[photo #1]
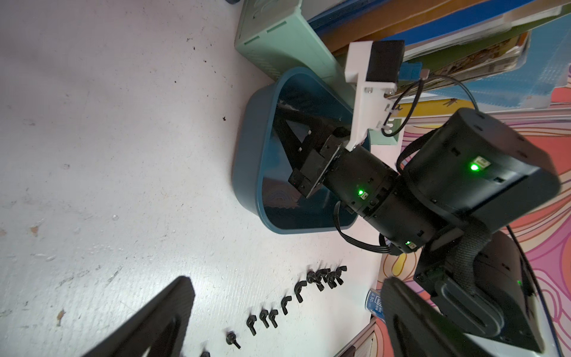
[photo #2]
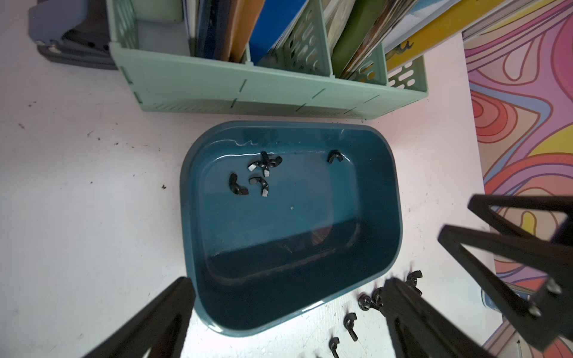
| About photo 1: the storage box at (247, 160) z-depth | 7.8in |
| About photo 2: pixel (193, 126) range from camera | 8.3in |
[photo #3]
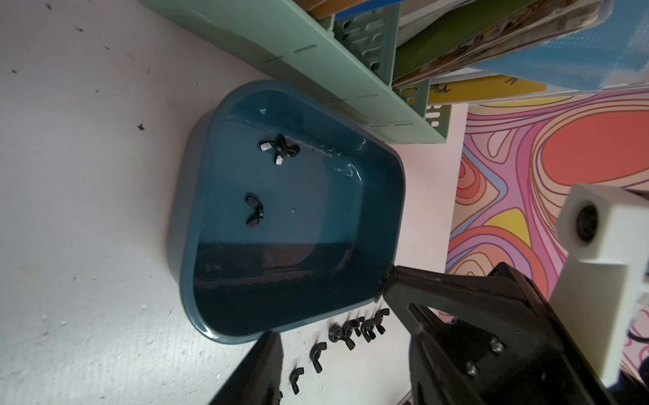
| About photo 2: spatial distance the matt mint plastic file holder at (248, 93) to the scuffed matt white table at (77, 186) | 6.4in |
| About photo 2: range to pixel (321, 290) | 8.1in |
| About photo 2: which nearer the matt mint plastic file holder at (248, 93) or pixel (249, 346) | The matt mint plastic file holder at (248, 93) |
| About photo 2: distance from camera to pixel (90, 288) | 6.6in |
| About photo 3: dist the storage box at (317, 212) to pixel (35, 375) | 8.8in |
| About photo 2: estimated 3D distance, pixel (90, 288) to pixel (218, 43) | 8.6in |
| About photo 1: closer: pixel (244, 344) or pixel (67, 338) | Pixel (67, 338) |
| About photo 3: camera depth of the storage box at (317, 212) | 11.9in |
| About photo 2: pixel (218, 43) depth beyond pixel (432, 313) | 3.7in |
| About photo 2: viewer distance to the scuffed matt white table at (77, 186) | 6.6in |
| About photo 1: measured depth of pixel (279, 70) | 9.0in |
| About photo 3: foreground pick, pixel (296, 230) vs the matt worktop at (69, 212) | The matt worktop at (69, 212) |
